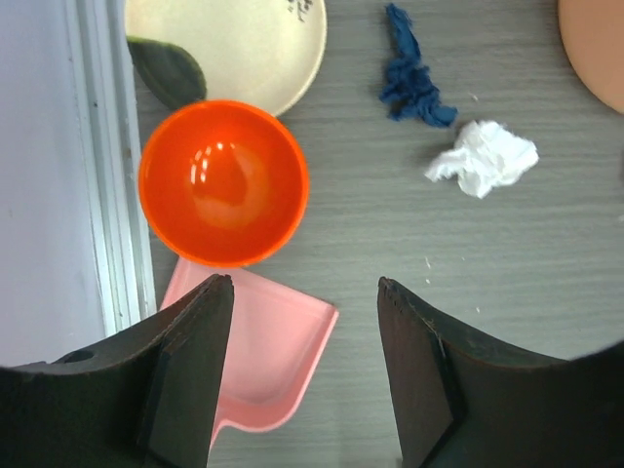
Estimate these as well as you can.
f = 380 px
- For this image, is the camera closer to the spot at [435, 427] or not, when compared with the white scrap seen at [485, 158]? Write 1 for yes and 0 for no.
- 1
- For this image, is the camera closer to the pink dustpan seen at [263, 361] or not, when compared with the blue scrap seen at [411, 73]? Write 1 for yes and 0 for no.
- 0
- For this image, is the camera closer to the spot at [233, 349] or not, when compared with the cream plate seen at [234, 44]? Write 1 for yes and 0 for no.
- 0
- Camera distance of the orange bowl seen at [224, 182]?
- 28.4 cm.
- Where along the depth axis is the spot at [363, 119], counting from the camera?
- 31.6 cm.
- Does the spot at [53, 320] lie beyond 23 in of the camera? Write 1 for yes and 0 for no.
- 0
